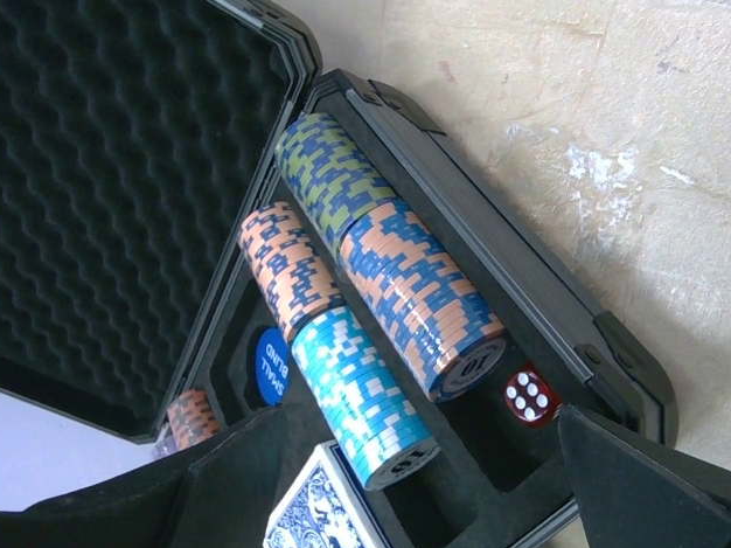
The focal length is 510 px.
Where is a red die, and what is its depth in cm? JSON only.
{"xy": [530, 397], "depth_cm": 16.7}
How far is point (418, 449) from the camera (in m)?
0.195
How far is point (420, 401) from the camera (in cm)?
19.2
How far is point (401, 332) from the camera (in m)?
0.175
